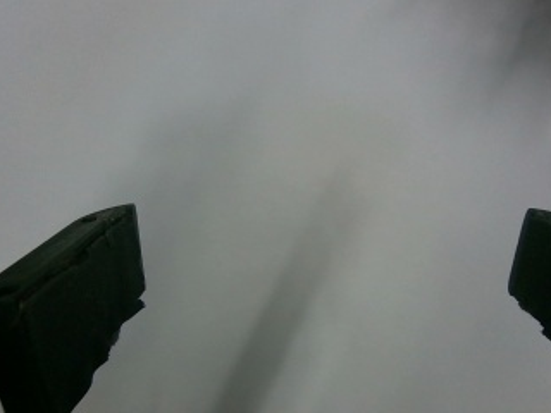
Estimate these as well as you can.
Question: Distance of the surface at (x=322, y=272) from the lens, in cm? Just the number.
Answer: 20.7

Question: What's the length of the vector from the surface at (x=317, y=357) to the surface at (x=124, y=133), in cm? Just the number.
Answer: 16.8

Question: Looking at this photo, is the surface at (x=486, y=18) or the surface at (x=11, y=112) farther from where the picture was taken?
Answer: surface at (x=486, y=18)

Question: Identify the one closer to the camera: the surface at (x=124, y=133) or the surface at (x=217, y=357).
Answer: surface at (x=217, y=357)

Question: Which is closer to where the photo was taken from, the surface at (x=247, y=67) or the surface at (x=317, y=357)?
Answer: surface at (x=317, y=357)

